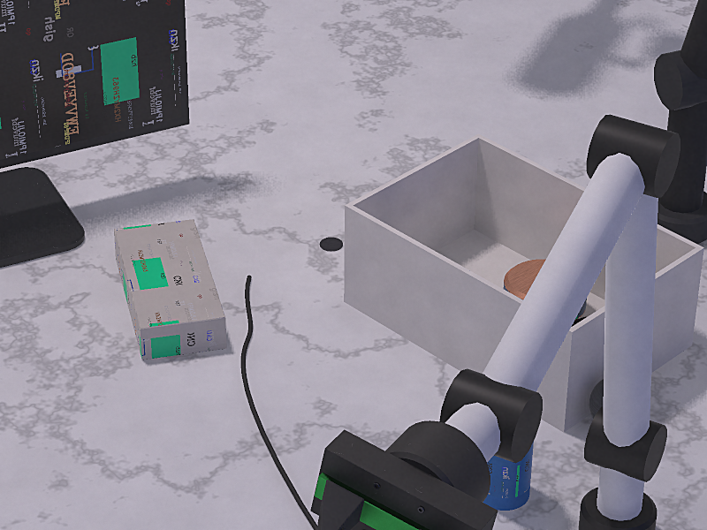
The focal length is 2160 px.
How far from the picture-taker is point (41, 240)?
231.3 centimetres

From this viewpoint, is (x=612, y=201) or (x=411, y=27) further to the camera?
(x=411, y=27)

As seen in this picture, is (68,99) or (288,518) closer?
(288,518)

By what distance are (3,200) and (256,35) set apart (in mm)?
478

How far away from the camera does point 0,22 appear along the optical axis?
222.3 cm

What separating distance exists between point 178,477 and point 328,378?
20.5cm

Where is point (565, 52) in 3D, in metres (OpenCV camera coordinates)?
(0.264, -0.265, 2.685)

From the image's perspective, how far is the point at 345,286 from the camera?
2.23m

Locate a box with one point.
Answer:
(170,290)

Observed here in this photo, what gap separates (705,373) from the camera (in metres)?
2.15

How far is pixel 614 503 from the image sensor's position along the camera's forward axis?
1905 millimetres

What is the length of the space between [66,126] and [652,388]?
0.69 meters

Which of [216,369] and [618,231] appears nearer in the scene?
[618,231]

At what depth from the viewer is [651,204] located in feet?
5.52

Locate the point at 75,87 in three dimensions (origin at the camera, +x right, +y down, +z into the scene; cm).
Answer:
(-29.7, -19.0, 230.5)

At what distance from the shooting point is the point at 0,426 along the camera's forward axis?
2.07 metres

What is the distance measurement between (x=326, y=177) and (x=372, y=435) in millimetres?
461

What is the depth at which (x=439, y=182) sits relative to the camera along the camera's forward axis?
226.7 centimetres
